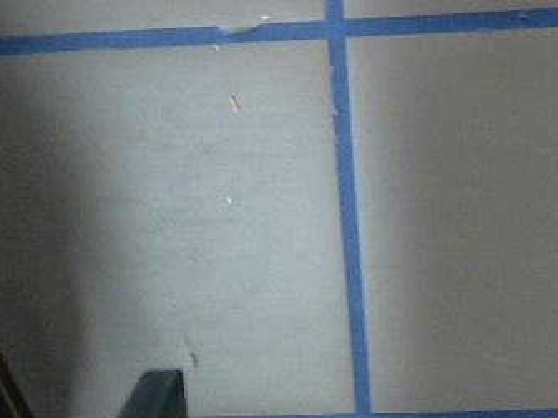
The photo places point (234,136) at a depth of 44 cm.
The depth of point (349,143) is 43 cm.
Measured from the camera, point (150,201) is 46 cm away.
